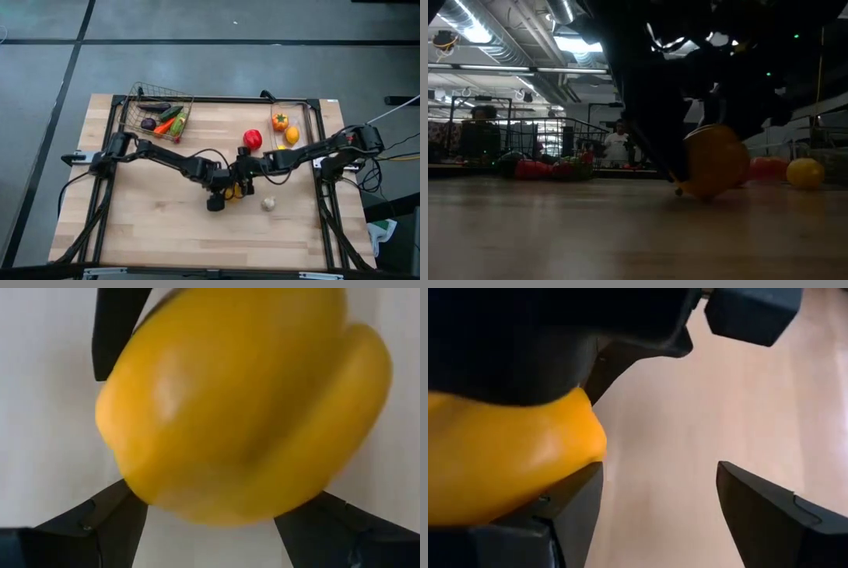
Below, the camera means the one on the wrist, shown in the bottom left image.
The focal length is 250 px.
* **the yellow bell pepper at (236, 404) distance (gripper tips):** 0.056 meters
